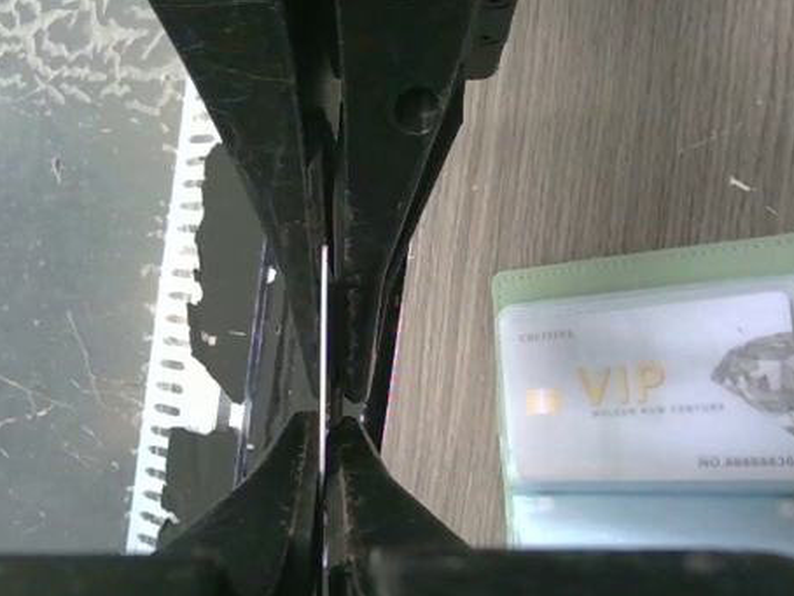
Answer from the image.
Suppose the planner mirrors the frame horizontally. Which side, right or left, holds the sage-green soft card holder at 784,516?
Left.
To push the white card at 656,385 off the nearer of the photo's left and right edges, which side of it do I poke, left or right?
Left.
